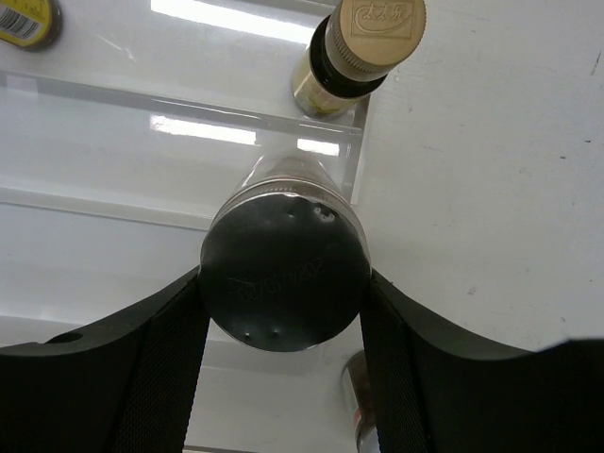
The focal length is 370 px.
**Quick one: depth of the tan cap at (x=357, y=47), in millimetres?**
114 millimetres

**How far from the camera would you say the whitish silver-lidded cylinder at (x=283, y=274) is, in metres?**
0.118 metres

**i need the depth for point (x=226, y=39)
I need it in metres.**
0.248 metres

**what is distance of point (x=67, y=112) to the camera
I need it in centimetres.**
25.3 centimetres

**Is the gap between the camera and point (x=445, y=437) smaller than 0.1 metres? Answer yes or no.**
Yes

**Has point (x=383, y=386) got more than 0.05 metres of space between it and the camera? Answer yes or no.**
Yes

